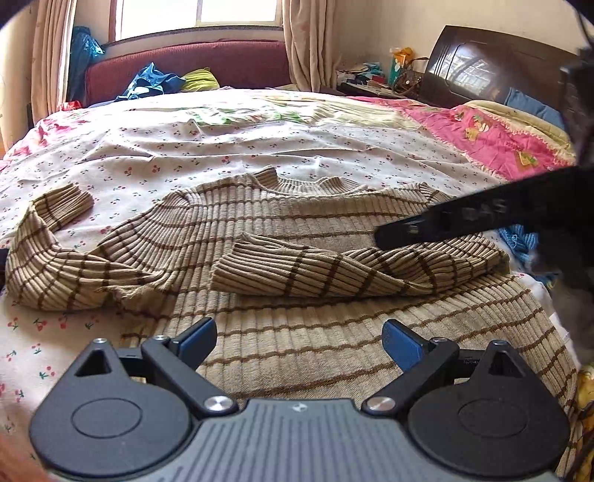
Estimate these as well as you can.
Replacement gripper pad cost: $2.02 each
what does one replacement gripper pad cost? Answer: One replacement gripper pad costs $2.02.
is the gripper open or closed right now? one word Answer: Open
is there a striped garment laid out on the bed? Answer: Yes, a striped sweater.
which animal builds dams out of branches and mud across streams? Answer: The beaver
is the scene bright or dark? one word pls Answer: Bright
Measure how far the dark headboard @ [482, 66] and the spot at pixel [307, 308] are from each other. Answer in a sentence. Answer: The dark headboard @ [482, 66] and the spot at pixel [307, 308] sit about 1426 mm from each other.
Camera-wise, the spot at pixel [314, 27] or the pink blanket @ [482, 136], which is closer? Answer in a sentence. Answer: Measured from the camera, the closer of the spot at pixel [314, 27] and the pink blanket @ [482, 136] is the pink blanket @ [482, 136].
